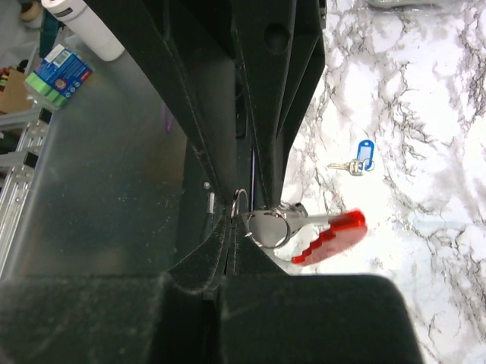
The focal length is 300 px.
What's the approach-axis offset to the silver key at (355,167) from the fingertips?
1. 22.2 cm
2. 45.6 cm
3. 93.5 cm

1

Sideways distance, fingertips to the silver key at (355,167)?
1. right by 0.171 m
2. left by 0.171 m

1

